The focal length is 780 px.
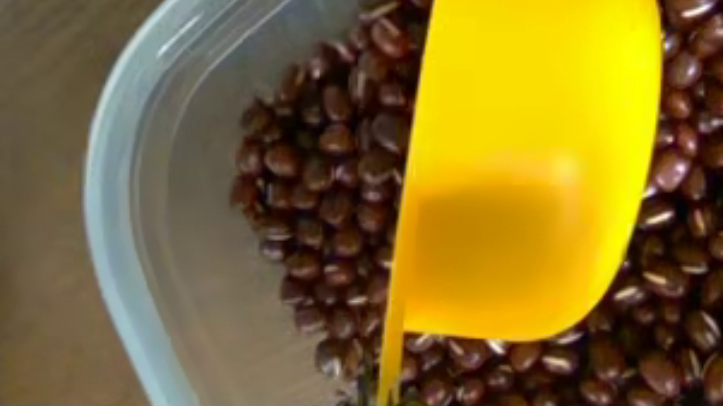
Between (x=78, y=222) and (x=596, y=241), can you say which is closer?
(x=596, y=241)

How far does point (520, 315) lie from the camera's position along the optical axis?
10.1 centimetres

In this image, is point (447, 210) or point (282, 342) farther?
point (282, 342)

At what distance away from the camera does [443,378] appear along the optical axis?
0.15 meters

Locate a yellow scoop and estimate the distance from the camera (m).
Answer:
(517, 133), 0.095 m

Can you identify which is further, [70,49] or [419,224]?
[70,49]

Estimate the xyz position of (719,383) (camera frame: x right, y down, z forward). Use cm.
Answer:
(5.9, 3.0, 12.8)

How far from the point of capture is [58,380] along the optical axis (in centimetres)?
25.8

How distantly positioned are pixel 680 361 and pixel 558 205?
5.5cm

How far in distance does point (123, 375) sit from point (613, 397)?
0.16m

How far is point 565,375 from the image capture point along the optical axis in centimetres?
14.7

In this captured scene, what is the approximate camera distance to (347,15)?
0.13 metres

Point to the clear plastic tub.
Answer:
(145, 205)

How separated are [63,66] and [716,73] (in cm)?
18.7

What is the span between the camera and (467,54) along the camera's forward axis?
0.10m

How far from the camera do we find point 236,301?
0.703 ft

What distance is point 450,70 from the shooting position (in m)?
0.10

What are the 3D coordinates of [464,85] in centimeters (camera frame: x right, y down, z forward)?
(1.3, -1.5, 9.5)
